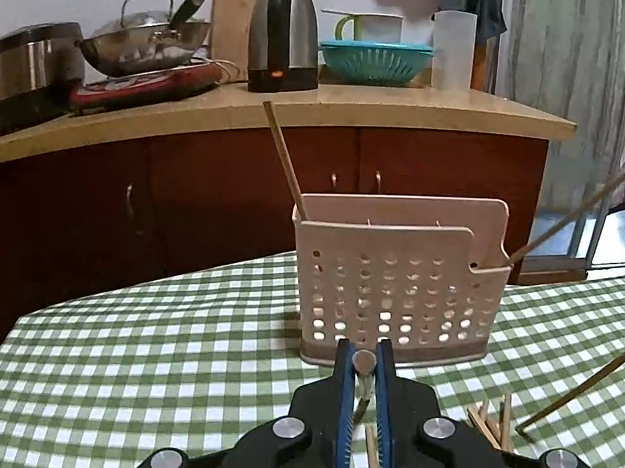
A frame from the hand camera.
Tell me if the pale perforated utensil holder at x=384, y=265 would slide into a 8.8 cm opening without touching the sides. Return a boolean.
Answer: False
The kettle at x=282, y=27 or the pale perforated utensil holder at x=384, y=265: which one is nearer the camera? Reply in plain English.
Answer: The pale perforated utensil holder is closest.
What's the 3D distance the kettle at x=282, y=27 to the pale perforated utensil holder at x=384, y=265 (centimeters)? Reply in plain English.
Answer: Best guess: 56.3 cm.
